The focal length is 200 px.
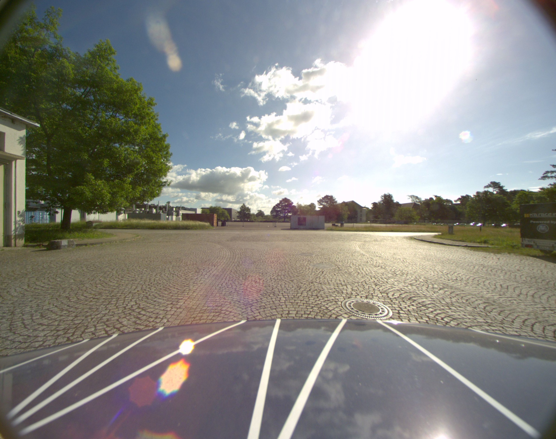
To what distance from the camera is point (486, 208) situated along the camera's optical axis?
58684 mm

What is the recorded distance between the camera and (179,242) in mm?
13582

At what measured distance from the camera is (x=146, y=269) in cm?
619

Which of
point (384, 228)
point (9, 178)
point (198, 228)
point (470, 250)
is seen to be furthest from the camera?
point (384, 228)

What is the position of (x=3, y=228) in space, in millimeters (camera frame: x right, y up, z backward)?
(-11610, -284, -8234)

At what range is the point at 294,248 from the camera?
35.9 feet

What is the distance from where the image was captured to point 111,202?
1273 centimetres

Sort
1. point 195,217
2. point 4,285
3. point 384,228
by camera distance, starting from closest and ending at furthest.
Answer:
point 4,285 < point 384,228 < point 195,217

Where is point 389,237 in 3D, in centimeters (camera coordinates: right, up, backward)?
(1075, -157, -1905)

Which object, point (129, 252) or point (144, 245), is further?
point (144, 245)

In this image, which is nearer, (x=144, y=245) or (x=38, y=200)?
(x=144, y=245)

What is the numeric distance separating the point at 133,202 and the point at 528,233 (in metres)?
24.8

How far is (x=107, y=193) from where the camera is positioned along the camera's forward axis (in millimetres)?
11824

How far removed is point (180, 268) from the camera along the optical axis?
6.43m

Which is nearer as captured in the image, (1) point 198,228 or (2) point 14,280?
(2) point 14,280

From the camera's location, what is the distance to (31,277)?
16.5ft

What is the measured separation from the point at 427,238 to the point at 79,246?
24.2m

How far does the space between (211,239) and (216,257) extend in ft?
24.0

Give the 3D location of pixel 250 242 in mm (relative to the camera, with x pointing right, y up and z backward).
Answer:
(-2058, -1471, -13804)

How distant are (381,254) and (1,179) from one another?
16933 millimetres

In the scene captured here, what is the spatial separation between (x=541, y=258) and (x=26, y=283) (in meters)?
17.7

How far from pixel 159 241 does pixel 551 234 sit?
21.0 meters

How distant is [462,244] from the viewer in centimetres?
1280
